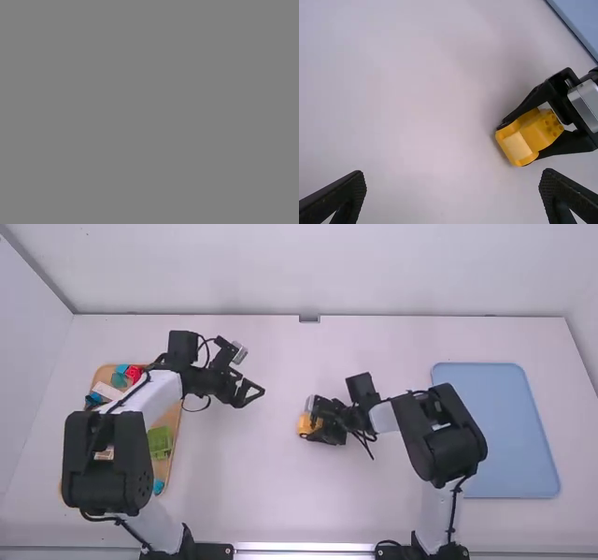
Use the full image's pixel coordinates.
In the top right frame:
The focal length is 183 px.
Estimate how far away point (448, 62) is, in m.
0.27
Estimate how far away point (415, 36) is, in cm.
26.0
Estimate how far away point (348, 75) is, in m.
0.21
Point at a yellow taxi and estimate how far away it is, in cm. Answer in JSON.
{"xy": [530, 134], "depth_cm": 22.1}
